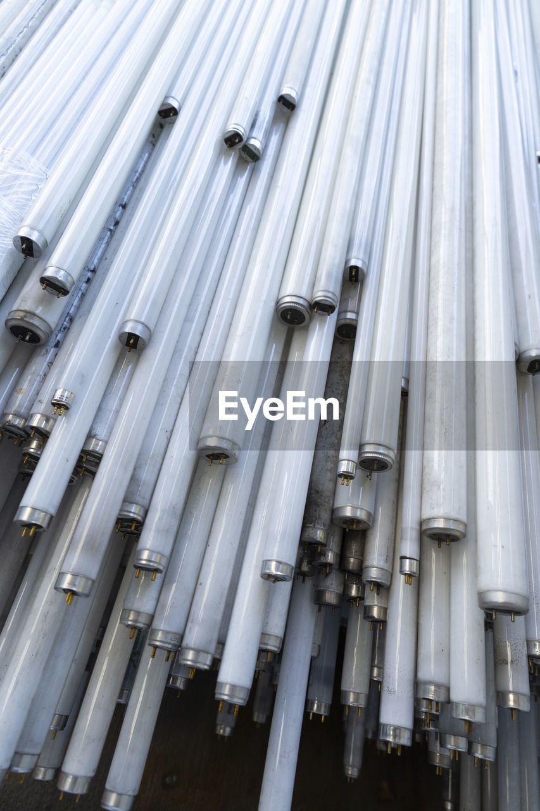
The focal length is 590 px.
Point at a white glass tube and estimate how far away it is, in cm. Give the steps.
Position in the image: (398, 651)
Opposite edges: (398, 750), (403, 441)
Span in pixels = √((403 − 398)² + (750 − 441)²) = 309 px
Actual span ≈ 26.0 cm
Depth = focal length × actual span ÷ span in pixels = 590 × 26.0 ÷ 309 = 49.6 cm
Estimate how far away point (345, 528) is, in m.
0.56
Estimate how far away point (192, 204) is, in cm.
60.6
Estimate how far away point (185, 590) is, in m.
0.49
